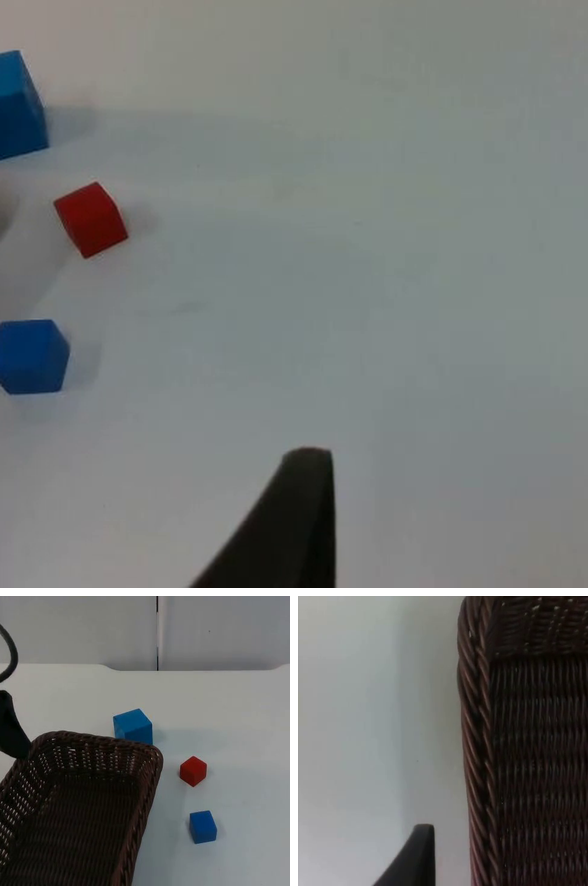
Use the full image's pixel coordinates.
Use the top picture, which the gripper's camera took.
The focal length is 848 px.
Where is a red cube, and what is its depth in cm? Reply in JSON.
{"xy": [91, 218], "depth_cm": 50.8}
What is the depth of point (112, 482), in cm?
42.4
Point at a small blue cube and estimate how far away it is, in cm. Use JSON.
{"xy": [30, 357], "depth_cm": 44.4}
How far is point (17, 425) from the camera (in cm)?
44.8
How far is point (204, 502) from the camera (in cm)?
41.5
